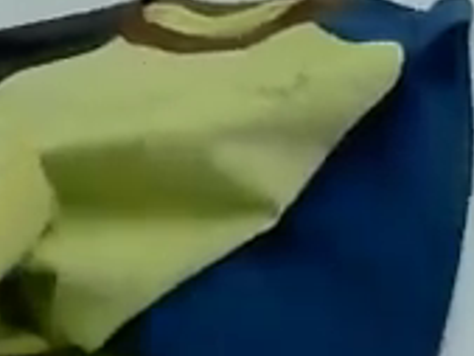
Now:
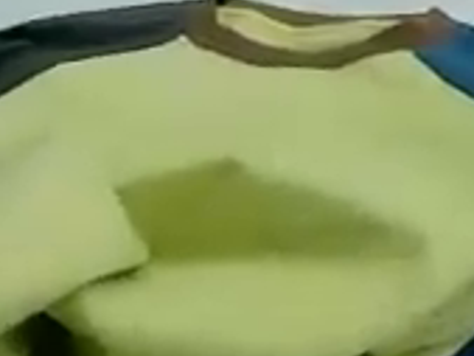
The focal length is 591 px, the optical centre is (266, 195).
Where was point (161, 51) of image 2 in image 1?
[101, 51]
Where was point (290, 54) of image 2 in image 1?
[210, 40]
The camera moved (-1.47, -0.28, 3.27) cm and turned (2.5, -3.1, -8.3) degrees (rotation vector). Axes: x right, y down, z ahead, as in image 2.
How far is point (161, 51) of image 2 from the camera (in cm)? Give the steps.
In image 1: (101, 51)
Lens distortion: too large to triangulate
Depth by eye: about 28.3 cm
